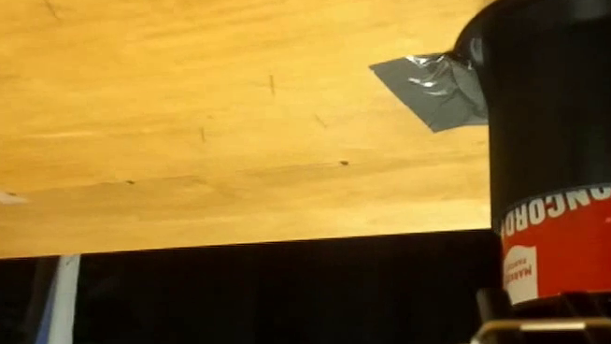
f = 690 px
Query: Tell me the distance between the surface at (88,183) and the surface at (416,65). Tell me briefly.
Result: It comes to 9.6 inches.
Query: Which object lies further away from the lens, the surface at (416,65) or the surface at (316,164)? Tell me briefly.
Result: The farther one is the surface at (316,164).
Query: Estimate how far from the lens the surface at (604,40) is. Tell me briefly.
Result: Somewhere near 8.4 inches.
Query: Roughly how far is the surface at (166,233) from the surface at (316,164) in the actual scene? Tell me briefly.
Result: Just about 7.8 inches.
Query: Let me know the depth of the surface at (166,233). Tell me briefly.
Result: That's 21.3 inches.
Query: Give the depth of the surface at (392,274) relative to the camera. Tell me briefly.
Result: About 29.6 inches.
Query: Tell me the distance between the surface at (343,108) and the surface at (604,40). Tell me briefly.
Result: I get 5.1 inches.
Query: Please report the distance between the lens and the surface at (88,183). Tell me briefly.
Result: It's roughly 17.3 inches from the lens.
